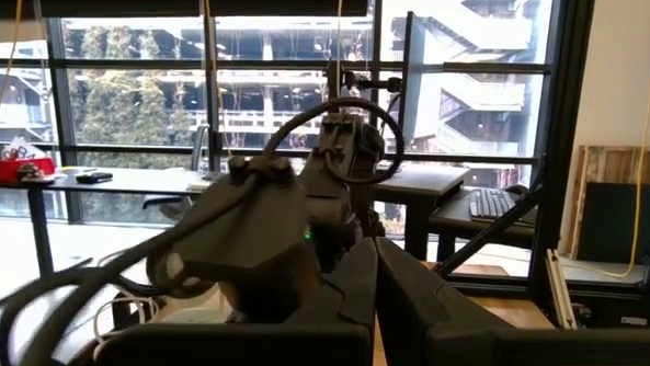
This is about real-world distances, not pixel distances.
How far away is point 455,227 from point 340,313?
44.14 inches

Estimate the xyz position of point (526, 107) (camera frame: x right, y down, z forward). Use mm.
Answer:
(1655, -616, 2858)

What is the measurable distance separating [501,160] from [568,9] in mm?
2542

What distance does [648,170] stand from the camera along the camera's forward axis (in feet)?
8.818

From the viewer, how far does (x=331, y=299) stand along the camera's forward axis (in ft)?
0.221

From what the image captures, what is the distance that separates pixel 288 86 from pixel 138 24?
137.4cm

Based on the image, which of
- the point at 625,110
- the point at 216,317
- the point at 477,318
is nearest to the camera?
the point at 477,318

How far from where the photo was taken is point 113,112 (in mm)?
3163

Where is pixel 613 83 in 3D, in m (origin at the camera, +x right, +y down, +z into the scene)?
(2.198, -0.757, 2.629)

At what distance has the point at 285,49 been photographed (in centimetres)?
296.0

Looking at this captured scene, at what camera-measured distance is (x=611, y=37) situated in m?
2.596

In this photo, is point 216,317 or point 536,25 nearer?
point 216,317

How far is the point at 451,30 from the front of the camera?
111.15 inches

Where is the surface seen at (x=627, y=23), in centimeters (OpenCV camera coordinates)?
(225.3, -118.8, 257.6)

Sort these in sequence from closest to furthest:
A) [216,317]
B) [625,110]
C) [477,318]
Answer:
[477,318], [216,317], [625,110]

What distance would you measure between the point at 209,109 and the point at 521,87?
258.7 centimetres

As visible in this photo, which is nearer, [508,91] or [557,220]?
[557,220]

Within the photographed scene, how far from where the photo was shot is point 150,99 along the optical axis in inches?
122.73

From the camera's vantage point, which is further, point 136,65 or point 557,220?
point 136,65

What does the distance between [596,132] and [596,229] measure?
80.6cm

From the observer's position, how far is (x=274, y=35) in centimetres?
295.3

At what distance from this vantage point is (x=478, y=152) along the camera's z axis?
9.607ft

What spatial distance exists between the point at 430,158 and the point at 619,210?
158.8 centimetres
